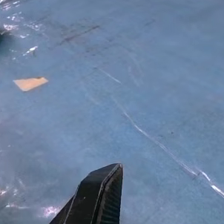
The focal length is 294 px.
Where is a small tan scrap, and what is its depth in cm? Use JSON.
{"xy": [30, 84], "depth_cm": 27.7}
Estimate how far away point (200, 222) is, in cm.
15.8
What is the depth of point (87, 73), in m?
0.279
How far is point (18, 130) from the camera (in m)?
0.229
